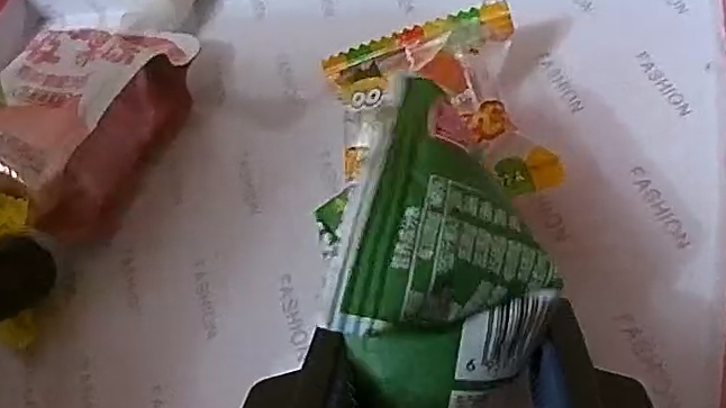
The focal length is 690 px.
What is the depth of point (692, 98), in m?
0.163
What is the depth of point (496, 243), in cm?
10.9
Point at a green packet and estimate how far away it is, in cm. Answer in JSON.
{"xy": [441, 288], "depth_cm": 10.2}
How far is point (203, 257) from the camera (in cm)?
17.2
